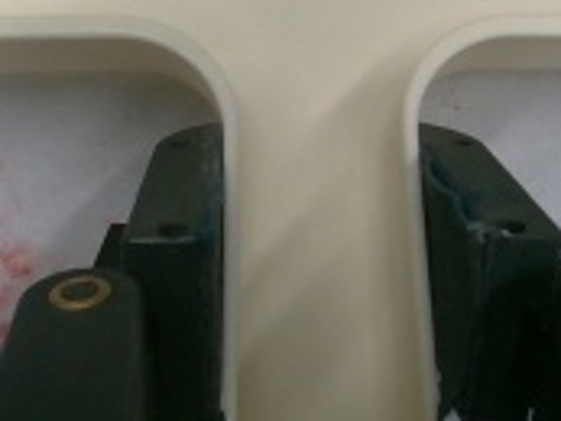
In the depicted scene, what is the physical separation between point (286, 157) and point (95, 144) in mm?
33

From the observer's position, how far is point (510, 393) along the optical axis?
79 mm

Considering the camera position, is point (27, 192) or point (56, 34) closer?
point (56, 34)

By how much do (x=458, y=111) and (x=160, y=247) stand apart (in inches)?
2.26

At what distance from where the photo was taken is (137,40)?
0.302 feet

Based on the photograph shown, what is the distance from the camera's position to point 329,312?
0.332 ft

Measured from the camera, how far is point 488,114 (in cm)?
11.3

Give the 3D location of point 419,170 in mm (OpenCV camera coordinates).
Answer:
(18, -5, 92)

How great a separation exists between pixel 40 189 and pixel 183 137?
0.032 meters

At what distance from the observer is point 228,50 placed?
110 millimetres

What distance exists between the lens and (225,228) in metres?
0.090

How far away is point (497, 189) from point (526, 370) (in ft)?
0.069

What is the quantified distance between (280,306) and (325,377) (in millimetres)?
12

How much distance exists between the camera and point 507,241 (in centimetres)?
7.4

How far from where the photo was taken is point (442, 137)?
9.7cm

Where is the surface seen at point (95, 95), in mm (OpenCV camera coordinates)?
(-30, -19, 116)

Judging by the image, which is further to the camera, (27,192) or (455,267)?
(27,192)

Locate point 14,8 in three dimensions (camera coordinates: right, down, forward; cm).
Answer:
(-4.2, -3.2, 11.0)

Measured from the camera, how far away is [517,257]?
0.074 m

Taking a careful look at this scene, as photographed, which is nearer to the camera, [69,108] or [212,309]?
[212,309]
